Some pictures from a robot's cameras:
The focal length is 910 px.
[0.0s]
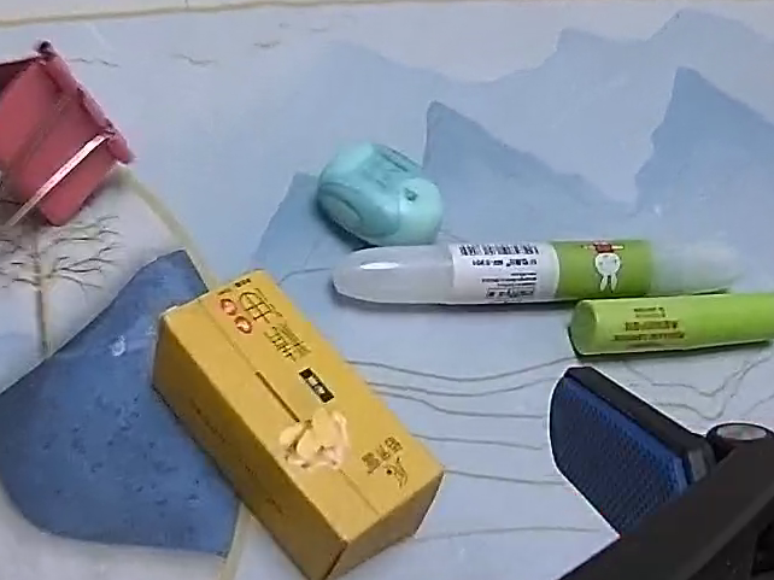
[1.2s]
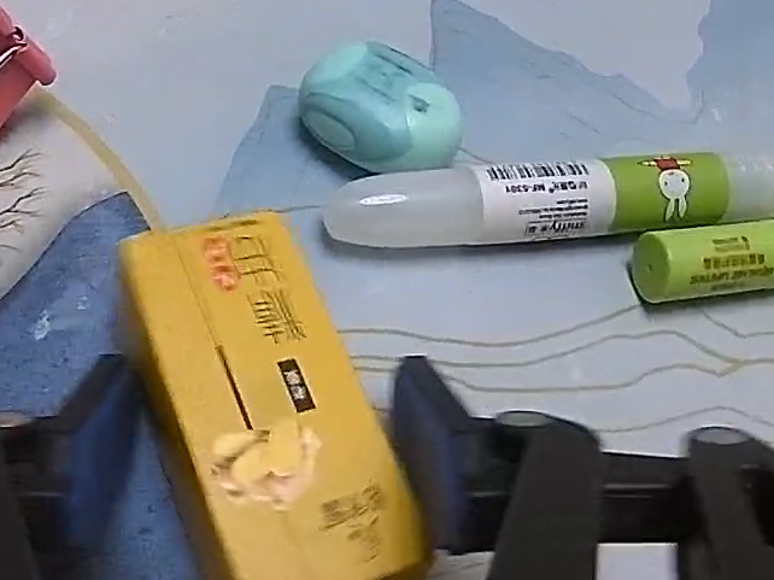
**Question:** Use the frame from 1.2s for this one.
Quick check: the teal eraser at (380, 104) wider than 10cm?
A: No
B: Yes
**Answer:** A

